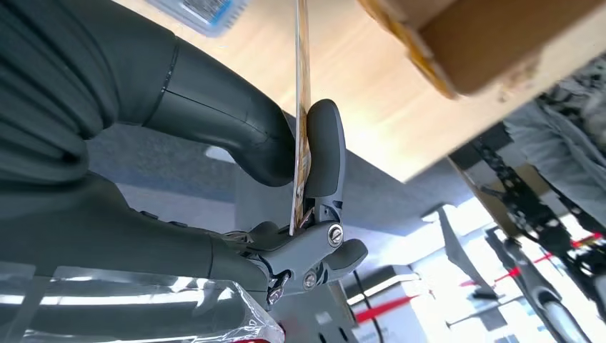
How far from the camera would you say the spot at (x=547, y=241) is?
Approx. 56.3 in
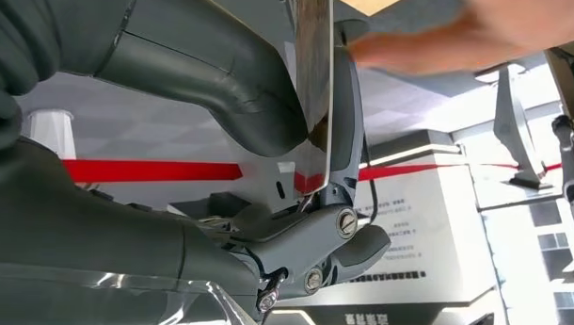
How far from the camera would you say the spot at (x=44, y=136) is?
Approx. 105.1 in
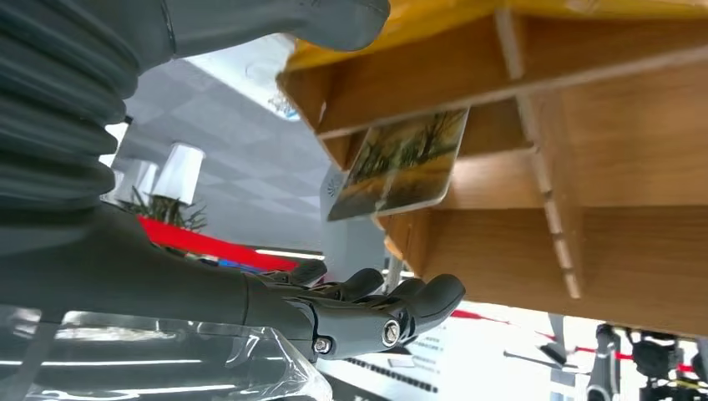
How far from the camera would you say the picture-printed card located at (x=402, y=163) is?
Approx. 5.8 in
